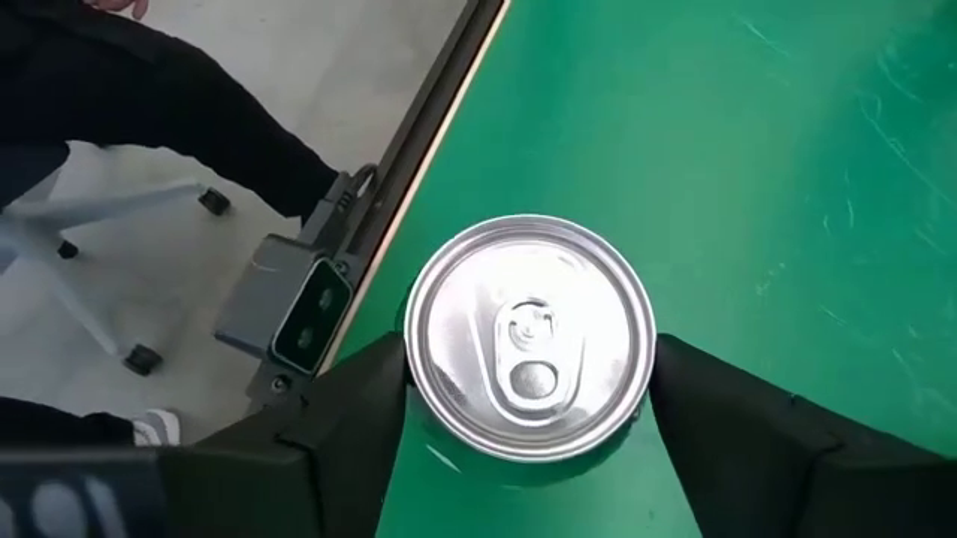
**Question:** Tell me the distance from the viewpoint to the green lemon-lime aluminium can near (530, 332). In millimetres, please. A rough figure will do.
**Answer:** 103mm

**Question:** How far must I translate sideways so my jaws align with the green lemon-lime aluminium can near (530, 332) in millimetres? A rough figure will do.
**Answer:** 1mm left

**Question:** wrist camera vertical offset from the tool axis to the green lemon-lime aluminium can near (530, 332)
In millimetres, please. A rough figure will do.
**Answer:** 7mm up

